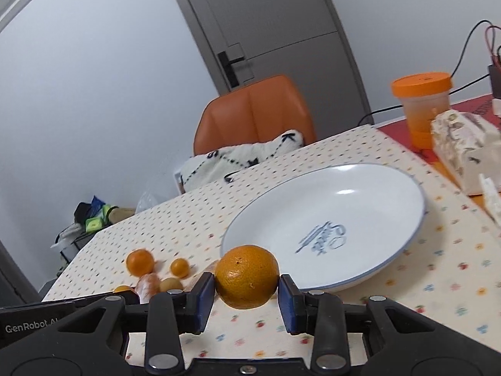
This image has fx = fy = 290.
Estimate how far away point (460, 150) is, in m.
0.234
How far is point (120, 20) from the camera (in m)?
1.406
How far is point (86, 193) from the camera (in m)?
1.922
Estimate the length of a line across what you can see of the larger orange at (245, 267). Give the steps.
Physical size ~ 3.3 cm
Opposite edges: (243, 245), (251, 308)
Size in the image = sqrt((251 - 243)**2 + (308 - 245)**2) = 64 px
